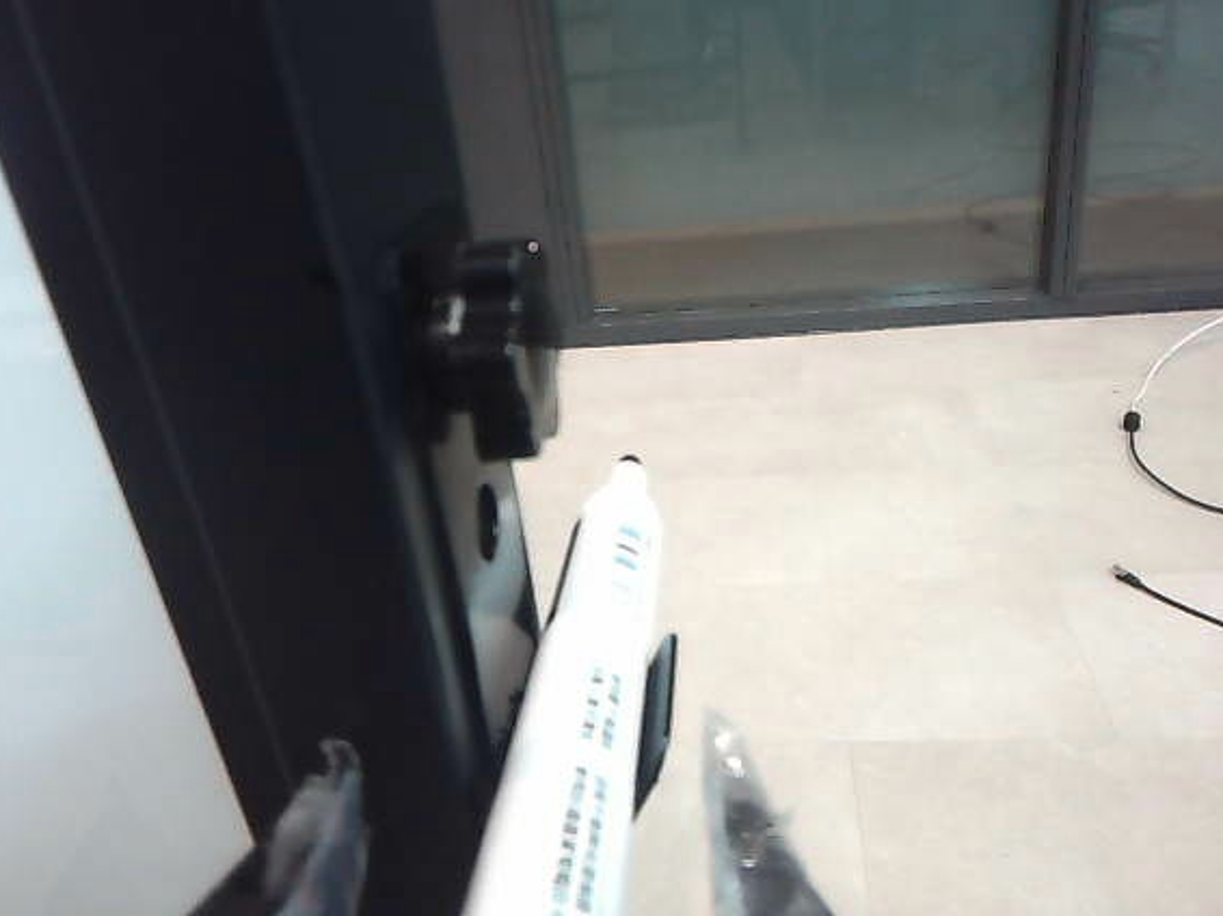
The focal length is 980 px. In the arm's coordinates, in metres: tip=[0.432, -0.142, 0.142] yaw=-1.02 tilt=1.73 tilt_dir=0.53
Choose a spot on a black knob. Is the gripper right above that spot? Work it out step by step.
Black knob: pixel (472, 301)
Going straight down, the gripper lands at: (538, 815)
Error right in the picture ≈ 0.000 m
Error up in the picture ≈ 0.009 m
Picture right, in the arm's axes = (cos(yaw), sin(yaw)) = (cos(-1.02), sin(-1.02)) = (0.523, -0.852)
Picture up, in the arm's axes = (-sin(yaw), cos(yaw)) = (0.852, 0.523)
Move = error right × picture right + error up × picture up = 0.000 × (0.523, -0.852) + 0.009 × (0.852, 0.523) = (0.008, 0.005) m
Target = tip + move = (0.432, -0.142) + (0.008, 0.005) = (0.440, -0.137) m
Distance to move = √(0.008² + 0.005²) = 0.009 m
Lined up (within 0.02 m)? 0.009 < 0.02, so yes
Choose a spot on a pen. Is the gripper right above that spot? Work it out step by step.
Pen: pixel (580, 722)
Going straight down, the gripper lands at: (538, 815)
Error right in the picture ≈ 0.003 m
Error up in the picture ≈ 0.015 m
Picture right, in the arm's axes = (cos(yaw), sin(yaw)) = (cos(-1.02), sin(-1.02)) = (0.523, -0.852)
Picture up, in the arm's axes = (-sin(yaw), cos(yaw)) = (0.852, 0.523)
Move = error right × picture right + error up × picture up = 0.003 × (0.523, -0.852) + 0.015 × (0.852, 0.523) = (0.014, 0.005) m
Target = tip + move = (0.432, -0.142) + (0.014, 0.005) = (0.446, -0.137) m
Distance to move = √(0.014² + 0.005²) = 0.015 m
Lined up (within 0.02 m)? 0.015 < 0.02, so yes
